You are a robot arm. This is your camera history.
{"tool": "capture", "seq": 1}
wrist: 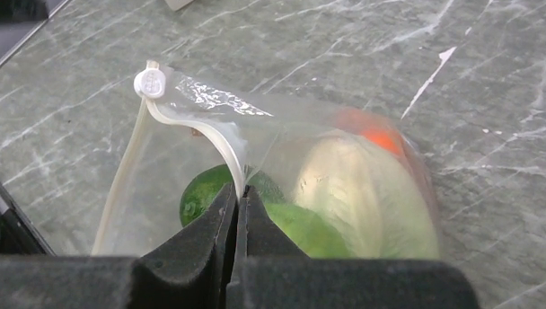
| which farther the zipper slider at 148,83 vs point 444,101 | point 444,101 |
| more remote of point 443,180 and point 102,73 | point 102,73 |
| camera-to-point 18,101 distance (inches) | 20 |
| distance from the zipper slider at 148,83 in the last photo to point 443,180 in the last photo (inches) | 11 |
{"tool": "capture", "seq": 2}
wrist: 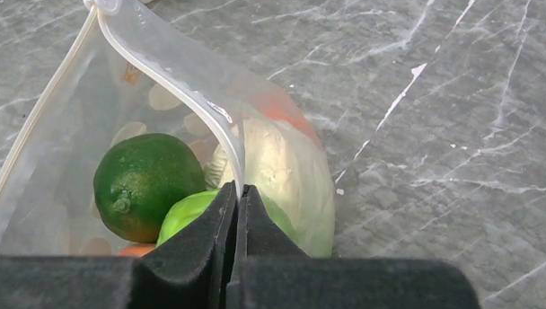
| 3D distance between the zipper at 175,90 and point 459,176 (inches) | 12 |
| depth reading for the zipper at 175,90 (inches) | 6 |
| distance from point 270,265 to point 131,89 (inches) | 8 |
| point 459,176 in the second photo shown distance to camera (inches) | 15 |
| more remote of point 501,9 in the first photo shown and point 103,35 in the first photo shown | point 103,35 in the first photo shown |
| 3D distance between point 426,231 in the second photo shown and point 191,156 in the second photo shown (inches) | 9 |
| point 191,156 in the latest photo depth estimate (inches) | 9 |
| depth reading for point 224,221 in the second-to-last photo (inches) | 4 |
